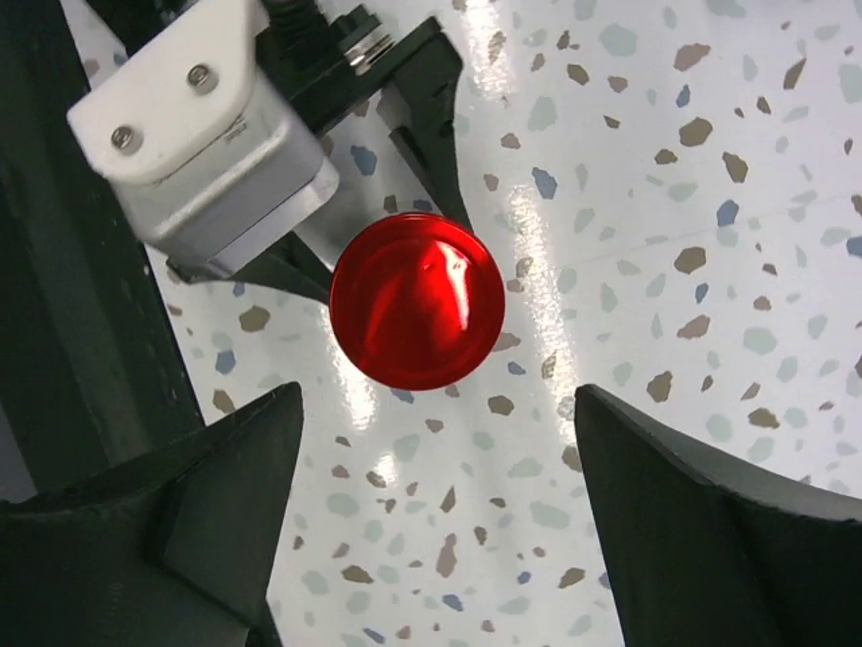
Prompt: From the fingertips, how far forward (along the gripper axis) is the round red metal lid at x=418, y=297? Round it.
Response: That'd be 5 cm.

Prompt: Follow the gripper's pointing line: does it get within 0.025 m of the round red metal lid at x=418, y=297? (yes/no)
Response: Yes

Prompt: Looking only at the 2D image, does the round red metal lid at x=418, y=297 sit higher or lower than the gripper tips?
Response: In the 2D image, the round red metal lid at x=418, y=297 appears higher than the gripper tips.

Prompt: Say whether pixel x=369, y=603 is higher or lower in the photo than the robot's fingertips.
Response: Pixel x=369, y=603 is lower in the photo.

